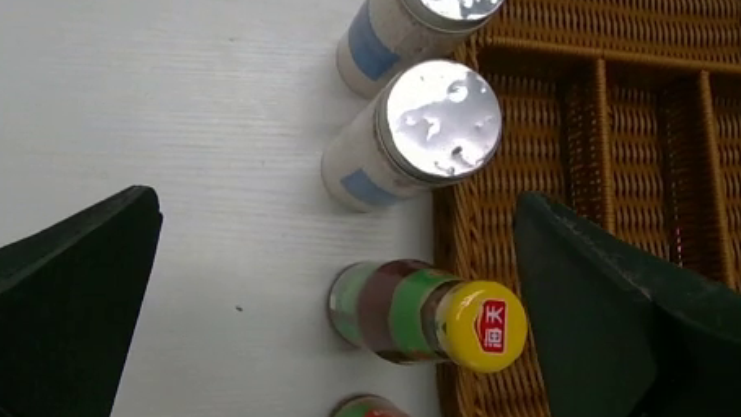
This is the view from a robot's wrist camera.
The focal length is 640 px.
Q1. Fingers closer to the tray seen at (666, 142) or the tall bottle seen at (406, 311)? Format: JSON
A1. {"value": "tall bottle"}

